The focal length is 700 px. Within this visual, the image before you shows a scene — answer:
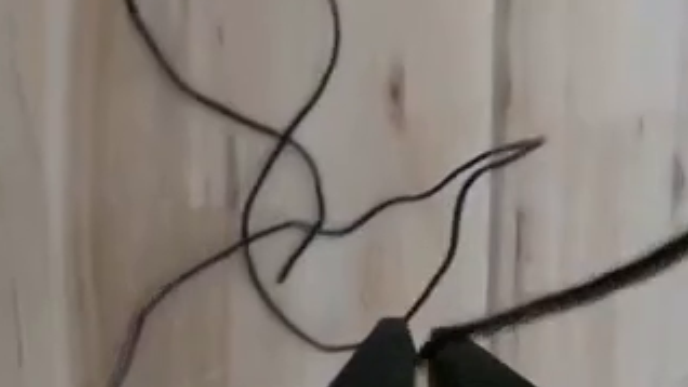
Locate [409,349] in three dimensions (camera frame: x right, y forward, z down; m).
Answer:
(0.009, 0.093, 0.021)

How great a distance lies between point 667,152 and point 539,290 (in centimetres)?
11.4

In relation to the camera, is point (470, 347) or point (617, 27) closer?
point (470, 347)

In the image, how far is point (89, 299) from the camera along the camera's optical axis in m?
0.216

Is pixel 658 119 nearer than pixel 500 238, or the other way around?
pixel 500 238

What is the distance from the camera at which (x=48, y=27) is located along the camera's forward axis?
0.210 metres

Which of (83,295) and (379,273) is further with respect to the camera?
(379,273)

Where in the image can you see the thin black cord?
(280, 195)

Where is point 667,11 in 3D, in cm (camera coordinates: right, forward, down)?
(16.6, 36.1, -9.3)

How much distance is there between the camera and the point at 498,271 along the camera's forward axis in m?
0.305

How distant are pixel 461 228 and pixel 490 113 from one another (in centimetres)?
5.1

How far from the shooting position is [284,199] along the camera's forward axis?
250 mm

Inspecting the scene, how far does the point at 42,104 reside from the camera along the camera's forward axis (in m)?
0.209

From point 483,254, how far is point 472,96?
6.7cm

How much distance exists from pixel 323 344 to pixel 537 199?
0.123 metres

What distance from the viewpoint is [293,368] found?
253mm

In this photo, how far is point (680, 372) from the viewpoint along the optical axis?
378mm

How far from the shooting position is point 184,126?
9.10 inches
